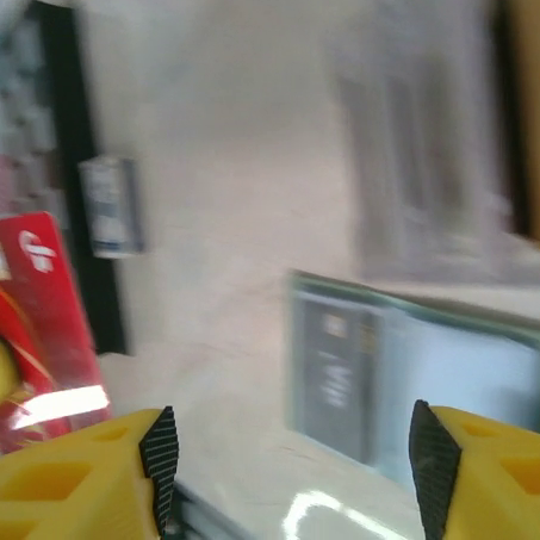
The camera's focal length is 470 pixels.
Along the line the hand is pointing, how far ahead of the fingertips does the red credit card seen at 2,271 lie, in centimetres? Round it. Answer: 4 centimetres
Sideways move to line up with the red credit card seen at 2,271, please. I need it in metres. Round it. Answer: 0.08 metres left
